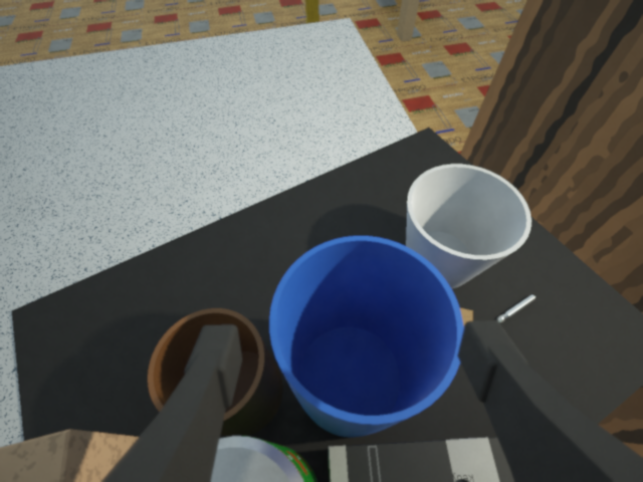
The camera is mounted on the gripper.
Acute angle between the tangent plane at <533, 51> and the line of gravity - 0°
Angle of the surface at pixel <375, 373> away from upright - 90°
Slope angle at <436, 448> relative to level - 0°
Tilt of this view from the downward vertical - 32°
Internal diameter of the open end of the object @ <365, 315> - 8.0 centimeters
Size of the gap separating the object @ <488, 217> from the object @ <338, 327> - 5.1 centimeters
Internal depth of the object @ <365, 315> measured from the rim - 13.0 centimeters
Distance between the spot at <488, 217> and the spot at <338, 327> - 15.9 centimeters
